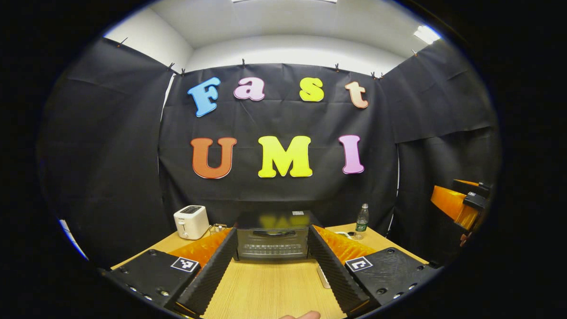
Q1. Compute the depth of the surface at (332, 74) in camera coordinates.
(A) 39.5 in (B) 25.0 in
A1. (A) 39.5 in

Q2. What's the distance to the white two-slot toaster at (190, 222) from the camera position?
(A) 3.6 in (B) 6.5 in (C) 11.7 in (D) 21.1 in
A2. (D) 21.1 in

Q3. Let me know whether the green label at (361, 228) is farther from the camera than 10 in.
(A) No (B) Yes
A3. (B) Yes

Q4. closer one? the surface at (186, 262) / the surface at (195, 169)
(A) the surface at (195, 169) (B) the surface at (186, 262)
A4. (B) the surface at (186, 262)

